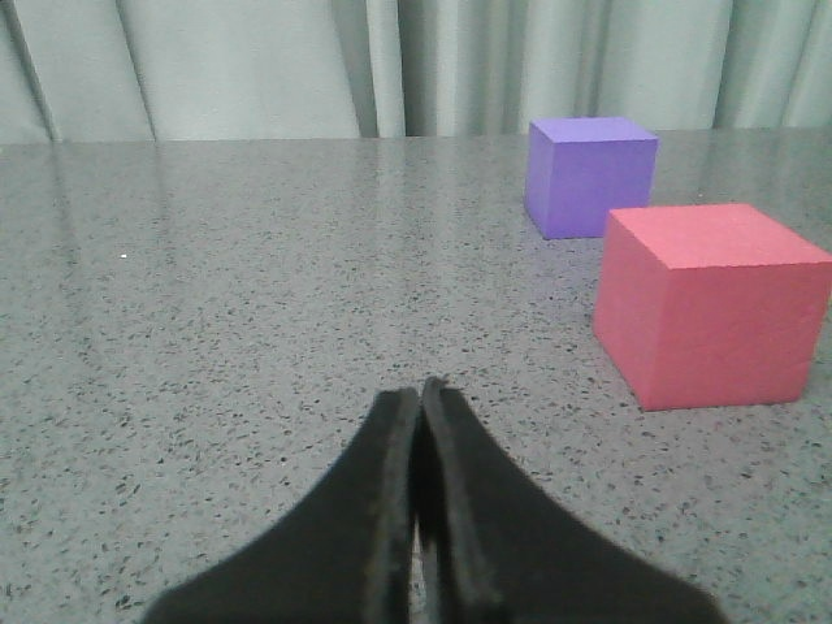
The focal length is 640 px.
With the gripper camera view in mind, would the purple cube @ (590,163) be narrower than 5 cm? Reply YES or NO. NO
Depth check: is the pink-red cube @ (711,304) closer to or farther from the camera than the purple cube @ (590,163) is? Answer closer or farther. Closer
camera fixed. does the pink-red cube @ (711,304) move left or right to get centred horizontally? Left
